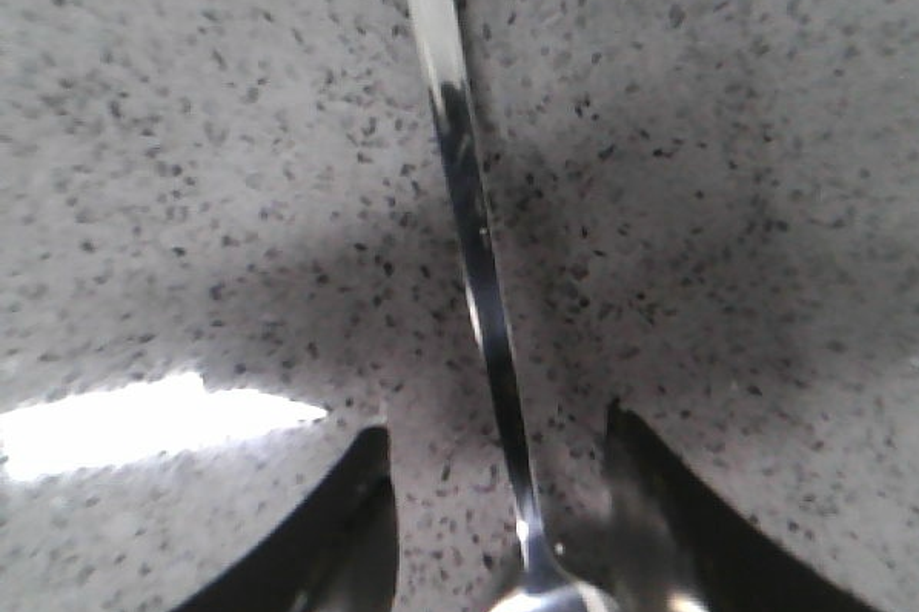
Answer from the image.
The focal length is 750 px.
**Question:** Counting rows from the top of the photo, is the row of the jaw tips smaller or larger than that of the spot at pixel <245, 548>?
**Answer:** Smaller

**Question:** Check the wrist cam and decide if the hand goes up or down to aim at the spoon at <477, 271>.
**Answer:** Up

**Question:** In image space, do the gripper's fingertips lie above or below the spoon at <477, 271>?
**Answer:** Below

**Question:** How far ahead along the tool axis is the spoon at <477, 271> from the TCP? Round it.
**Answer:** Around 4 centimetres

